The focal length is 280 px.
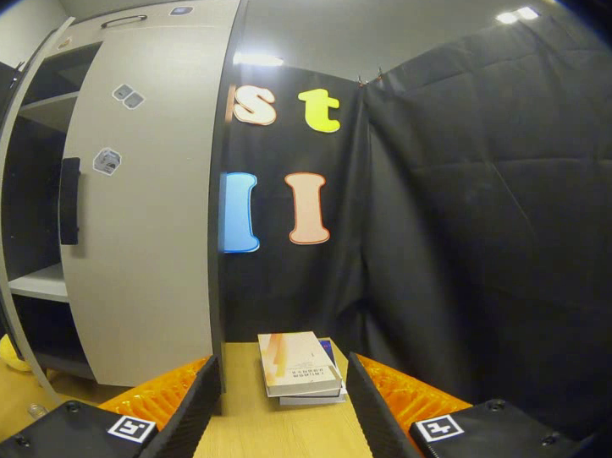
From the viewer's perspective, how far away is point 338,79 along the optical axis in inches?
46.74

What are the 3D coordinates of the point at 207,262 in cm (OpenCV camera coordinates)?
(-12.7, 4.9, 33.2)

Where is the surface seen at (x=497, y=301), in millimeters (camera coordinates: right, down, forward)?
(537, 213, 587)

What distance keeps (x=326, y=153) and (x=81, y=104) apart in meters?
0.97

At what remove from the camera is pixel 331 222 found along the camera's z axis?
3.630 ft

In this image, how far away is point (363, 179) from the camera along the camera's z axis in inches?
45.22

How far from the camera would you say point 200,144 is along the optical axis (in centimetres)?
32.1

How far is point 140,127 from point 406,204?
2.893 feet

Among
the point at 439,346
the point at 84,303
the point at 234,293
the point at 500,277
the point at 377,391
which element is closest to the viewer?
the point at 377,391

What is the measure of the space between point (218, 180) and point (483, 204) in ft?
2.27

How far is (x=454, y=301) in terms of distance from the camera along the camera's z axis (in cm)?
72.6

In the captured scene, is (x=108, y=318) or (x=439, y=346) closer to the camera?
(x=108, y=318)

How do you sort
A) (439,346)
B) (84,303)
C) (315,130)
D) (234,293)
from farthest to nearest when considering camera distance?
1. (315,130)
2. (234,293)
3. (439,346)
4. (84,303)

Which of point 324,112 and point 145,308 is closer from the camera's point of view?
point 145,308

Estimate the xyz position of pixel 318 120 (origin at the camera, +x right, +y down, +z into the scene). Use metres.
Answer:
(0.065, -0.550, 1.116)

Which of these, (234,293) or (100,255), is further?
(234,293)

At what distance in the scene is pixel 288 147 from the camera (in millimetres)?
1034

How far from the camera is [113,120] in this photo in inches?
10.92

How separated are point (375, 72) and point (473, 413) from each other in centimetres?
162.8

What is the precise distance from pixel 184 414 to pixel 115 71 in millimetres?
478

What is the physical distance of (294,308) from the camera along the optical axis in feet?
3.36

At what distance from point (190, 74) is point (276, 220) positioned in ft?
2.35

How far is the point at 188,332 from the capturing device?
328 millimetres
